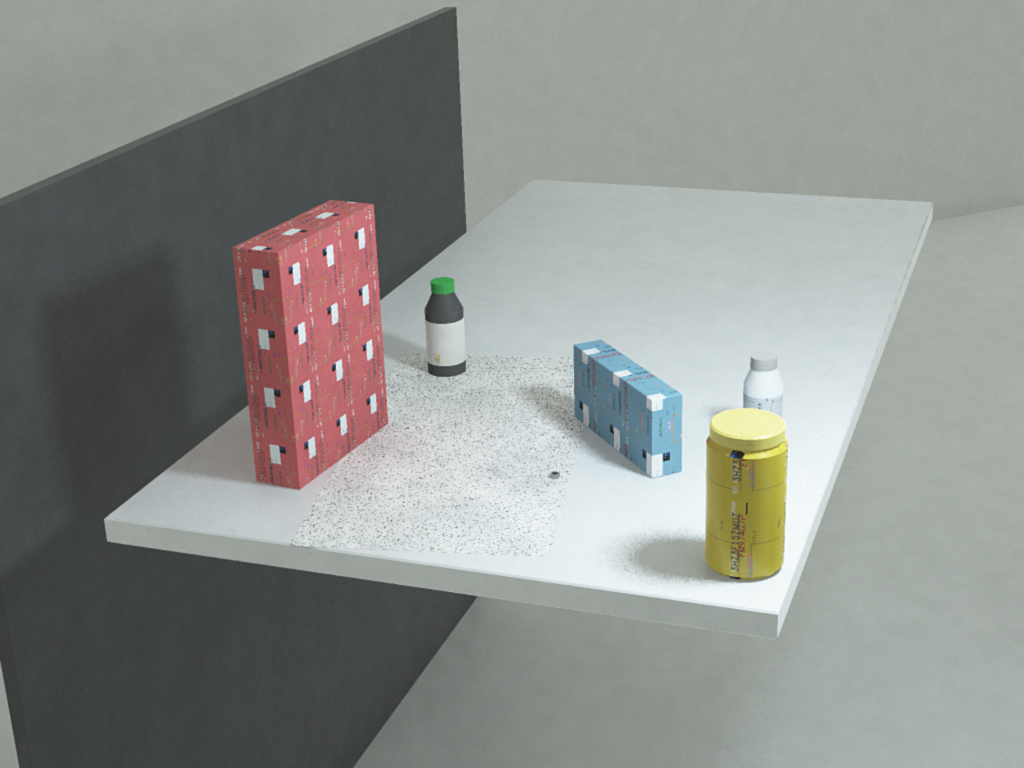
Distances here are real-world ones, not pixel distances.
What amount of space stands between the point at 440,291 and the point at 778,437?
2.107ft

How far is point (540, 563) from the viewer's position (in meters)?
1.55

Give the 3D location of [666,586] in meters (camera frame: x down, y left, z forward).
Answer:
(0.191, -0.146, 1.505)

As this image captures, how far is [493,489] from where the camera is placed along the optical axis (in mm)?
1712

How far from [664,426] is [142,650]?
78.2 cm

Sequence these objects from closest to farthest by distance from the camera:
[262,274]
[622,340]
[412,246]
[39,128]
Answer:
[262,274]
[622,340]
[412,246]
[39,128]

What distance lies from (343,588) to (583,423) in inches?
35.14

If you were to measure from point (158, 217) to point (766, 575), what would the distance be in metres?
0.92

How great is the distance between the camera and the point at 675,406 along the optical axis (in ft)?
5.59

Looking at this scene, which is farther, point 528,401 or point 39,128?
point 39,128

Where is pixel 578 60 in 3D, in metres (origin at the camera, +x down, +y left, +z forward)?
(-0.988, -0.203, 4.860)

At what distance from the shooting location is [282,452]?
1.72 m

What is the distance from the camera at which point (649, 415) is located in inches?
66.96

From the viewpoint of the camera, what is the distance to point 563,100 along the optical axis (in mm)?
4884

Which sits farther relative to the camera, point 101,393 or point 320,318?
point 101,393

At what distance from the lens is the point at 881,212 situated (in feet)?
8.66

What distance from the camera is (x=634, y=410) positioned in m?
1.73
